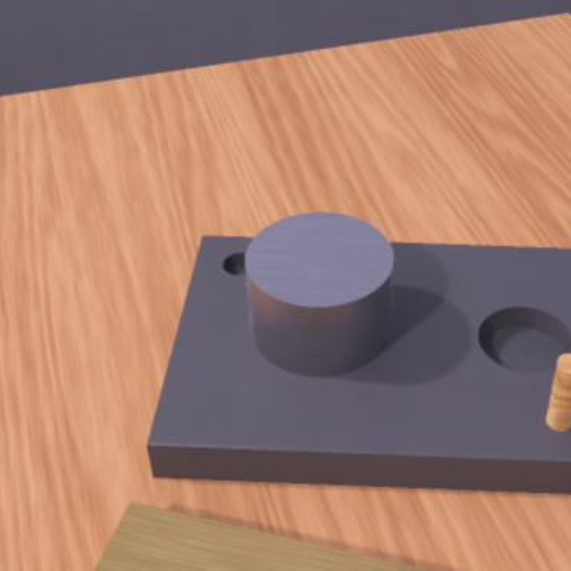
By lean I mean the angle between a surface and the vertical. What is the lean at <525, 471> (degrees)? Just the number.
0
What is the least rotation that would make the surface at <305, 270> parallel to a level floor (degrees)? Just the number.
0
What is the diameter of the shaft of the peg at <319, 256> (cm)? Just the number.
4.1
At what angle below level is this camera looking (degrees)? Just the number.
41
